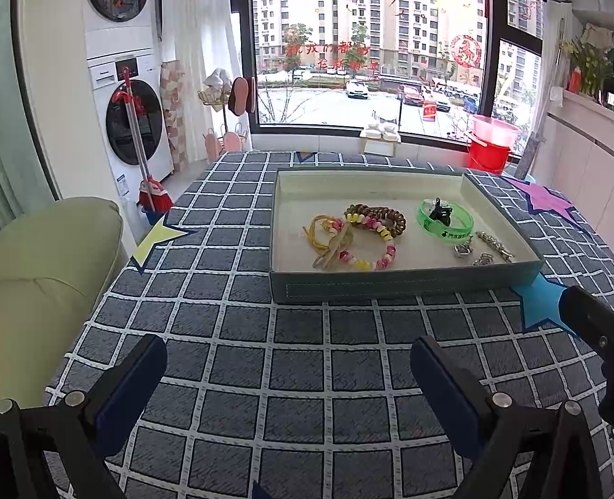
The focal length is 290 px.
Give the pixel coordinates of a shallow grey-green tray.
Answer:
[402, 288]

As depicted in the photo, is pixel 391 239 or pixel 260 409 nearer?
pixel 260 409

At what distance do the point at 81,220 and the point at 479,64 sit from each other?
239.1 cm

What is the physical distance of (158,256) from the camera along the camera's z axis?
290mm

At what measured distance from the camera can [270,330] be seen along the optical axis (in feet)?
0.727

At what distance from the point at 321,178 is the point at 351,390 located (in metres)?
0.283

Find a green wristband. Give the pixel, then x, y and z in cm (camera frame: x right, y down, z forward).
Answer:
(444, 222), at (16.9, -3.3, 32.9)

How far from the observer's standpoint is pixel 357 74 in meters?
1.759

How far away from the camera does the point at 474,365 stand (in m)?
0.190

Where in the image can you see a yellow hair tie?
(324,237)

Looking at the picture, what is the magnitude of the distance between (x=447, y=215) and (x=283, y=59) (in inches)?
76.26

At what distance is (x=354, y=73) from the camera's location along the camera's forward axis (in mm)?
1757

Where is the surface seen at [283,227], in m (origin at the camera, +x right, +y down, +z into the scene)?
(-0.026, -0.025, 0.327)

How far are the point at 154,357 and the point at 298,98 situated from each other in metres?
2.160

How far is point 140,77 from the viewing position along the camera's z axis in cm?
122.1

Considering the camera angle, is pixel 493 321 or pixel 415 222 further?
pixel 415 222

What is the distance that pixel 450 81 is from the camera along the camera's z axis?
1.663 meters

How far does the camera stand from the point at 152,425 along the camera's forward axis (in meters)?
0.149

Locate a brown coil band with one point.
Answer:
[378,215]

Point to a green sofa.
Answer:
(14, 288)

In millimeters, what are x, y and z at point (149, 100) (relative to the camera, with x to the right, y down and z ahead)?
(-909, -884, 1364)

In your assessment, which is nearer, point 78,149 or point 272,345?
point 272,345

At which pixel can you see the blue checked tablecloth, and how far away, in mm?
(284, 379), 188 mm
